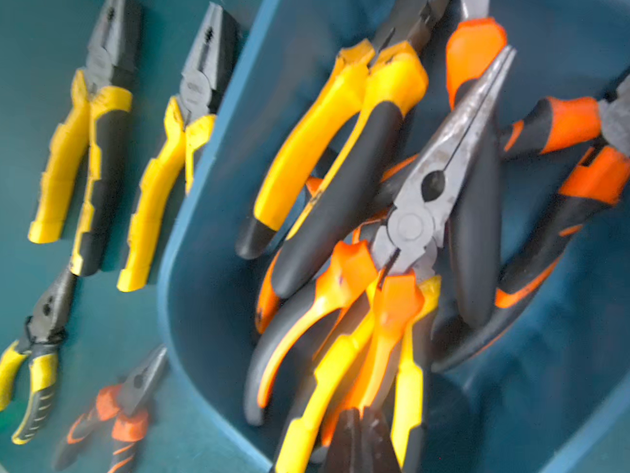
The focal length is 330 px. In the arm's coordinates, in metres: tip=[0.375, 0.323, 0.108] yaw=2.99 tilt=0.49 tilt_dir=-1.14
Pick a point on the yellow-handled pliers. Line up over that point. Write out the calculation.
Yellow-handled pliers: pixel (94, 127)
Going straight down, the gripper lands at: (371, 398)
Gap right in the image ≈ -0.193 m
Gap up in the image ≈ 0.112 m
Image right, in the arm's axes = (cos(yaw), sin(yaw)) = (cos(2.99), sin(2.99)) = (-0.989, 0.151)
Image up, in the arm's axes = (-sin(yaw), cos(yaw)) = (-0.151, -0.989)
Move = gap right * image right + gap up * image up = -0.193 * (-0.989, 0.151) + 0.112 * (-0.151, -0.989) = (0.174, -0.140) m
Goal = tip + move = (0.375, 0.323) + (0.174, -0.140) = (0.549, 0.183) m
Length of the move = sqrt(0.174^2 + (-0.140)^2) = 0.223 m
Lined up before the move (within 0.02 m)? 0.223 >= 0.02, so no
